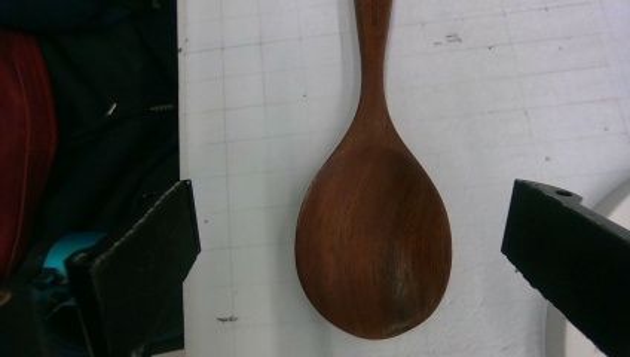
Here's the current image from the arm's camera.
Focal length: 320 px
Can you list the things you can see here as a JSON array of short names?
["wooden spoon", "white surface with grid lines", "black gripper fingers", "dark fabric", "red fabric", "teal object", "white rounded object"]
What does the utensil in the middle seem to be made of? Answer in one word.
Wood
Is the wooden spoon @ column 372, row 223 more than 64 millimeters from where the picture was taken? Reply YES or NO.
YES.
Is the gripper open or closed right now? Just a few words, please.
It's open
